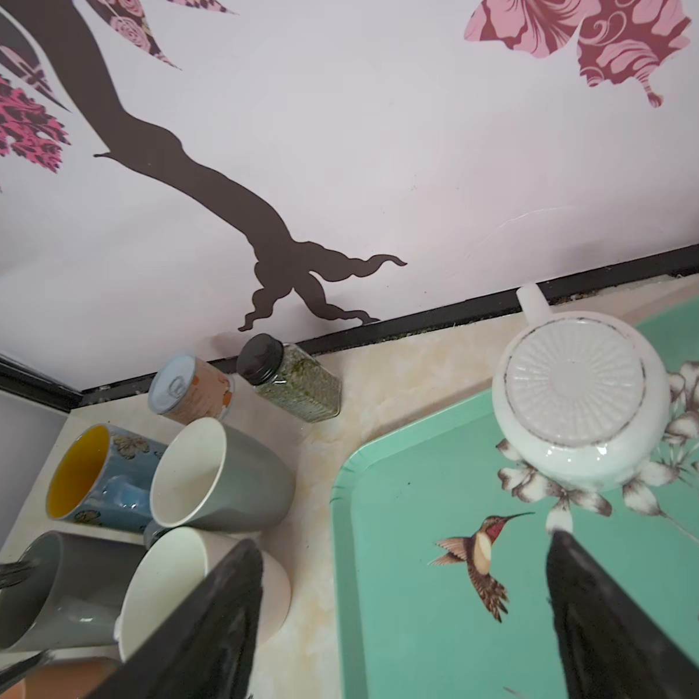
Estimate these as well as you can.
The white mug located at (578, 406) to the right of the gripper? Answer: yes
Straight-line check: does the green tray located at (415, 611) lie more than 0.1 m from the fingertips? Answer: yes
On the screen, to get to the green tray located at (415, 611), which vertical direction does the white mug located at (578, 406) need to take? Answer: down
